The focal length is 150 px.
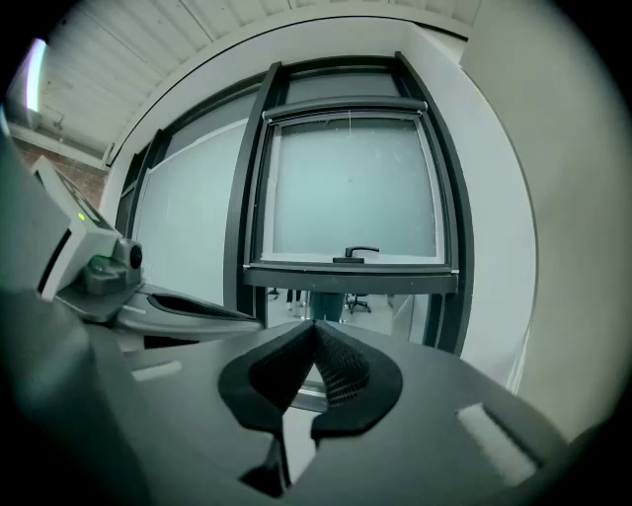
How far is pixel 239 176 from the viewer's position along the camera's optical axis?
2.767 ft

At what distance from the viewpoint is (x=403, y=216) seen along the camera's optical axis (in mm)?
705

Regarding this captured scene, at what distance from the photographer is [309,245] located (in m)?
0.834

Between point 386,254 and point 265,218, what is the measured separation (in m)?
0.732

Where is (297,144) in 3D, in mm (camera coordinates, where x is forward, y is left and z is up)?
(889, 103, 673)

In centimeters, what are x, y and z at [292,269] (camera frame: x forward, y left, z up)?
(77.3, 10.7, -12.6)

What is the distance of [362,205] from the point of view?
0.765m

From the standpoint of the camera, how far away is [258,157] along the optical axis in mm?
849

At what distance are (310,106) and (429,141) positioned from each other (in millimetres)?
763

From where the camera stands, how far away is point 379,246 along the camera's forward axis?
732 millimetres

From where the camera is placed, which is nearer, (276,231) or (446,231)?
(446,231)

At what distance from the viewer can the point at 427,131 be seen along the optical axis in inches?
24.39

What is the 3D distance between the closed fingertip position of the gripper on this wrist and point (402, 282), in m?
0.684

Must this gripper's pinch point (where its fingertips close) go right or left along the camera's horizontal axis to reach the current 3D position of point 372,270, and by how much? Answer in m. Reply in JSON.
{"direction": "right", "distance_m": 0.281}

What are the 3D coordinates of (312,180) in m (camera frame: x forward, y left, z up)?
(0.849, 0.004, 0.387)

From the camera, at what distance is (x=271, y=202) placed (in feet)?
2.948

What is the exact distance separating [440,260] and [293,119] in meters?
1.252

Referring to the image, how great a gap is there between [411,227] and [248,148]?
1091mm

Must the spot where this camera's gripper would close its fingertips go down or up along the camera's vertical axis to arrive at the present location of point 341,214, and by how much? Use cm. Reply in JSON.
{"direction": "up", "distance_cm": 21.8}

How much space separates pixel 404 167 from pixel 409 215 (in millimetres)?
284

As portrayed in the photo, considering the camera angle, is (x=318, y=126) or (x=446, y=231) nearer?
(x=446, y=231)

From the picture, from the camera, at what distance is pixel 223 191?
98.9cm

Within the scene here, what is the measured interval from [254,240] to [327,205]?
0.480 metres

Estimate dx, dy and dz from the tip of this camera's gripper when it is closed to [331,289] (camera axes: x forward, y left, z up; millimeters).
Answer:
(611, -97, -164)
